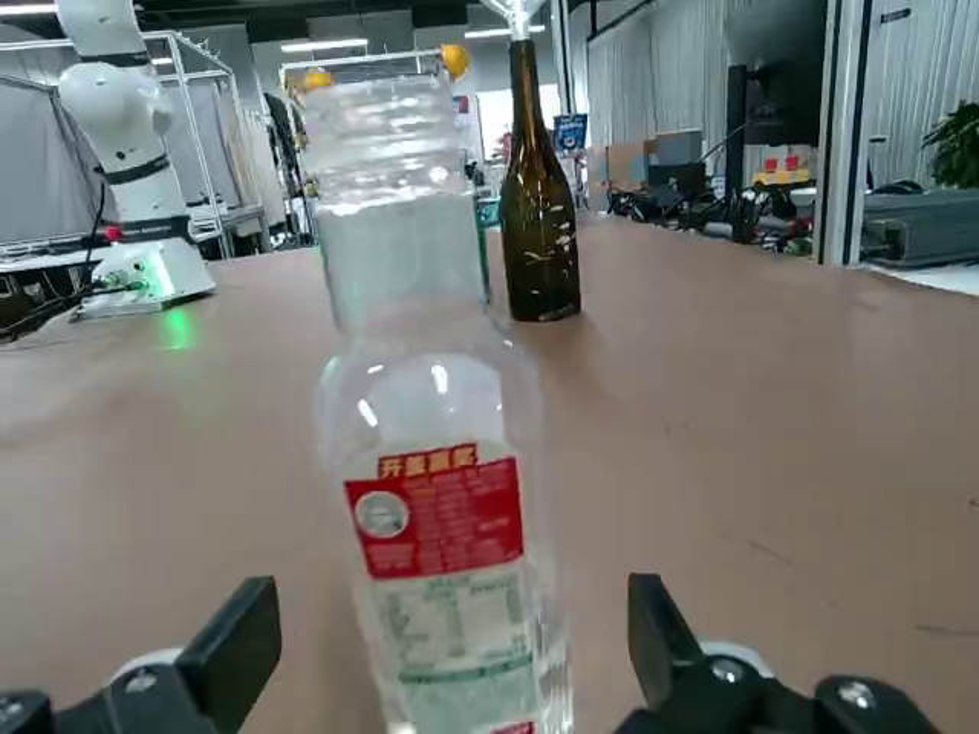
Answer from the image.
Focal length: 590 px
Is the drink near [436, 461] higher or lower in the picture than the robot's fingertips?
In the picture, the drink near [436, 461] appears higher than the robot's fingertips.
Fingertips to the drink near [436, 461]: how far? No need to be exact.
4 cm in a straight line.
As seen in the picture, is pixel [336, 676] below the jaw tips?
Yes.
